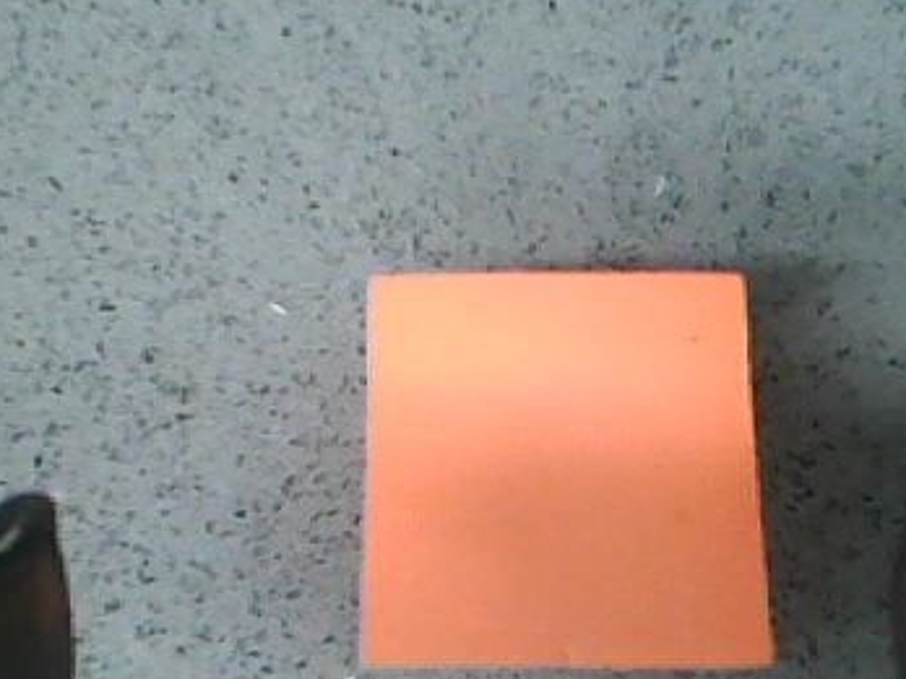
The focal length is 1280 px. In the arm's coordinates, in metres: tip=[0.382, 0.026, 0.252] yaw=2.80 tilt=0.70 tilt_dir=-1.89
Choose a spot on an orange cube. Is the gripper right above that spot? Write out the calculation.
Orange cube: at (566, 469)
Where the gripper would land: (522, 624)
Gap right in the image: about 0.008 m
Gap up in the image: about 0.023 m
Image right, in the arm's axes = (cos(yaw), sin(yaw)) = (cos(2.80), sin(2.80)) = (-0.942, 0.335)
Image up, in the arm's axes = (-sin(yaw), cos(yaw)) = (-0.335, -0.942)
Move = gap right * image right + gap up * image up = 0.008 * (-0.942, 0.335) + 0.023 * (-0.335, -0.942) = (-0.015, -0.019) m
Goal = tip + move = (0.382, 0.026) + (-0.015, -0.019) = (0.367, 0.007) m
Distance to move = sqrt((-0.015)^2 + (-0.019)^2) = 0.024 m
Lined up (within 0.02 m)? 0.024 >= 0.02, so no
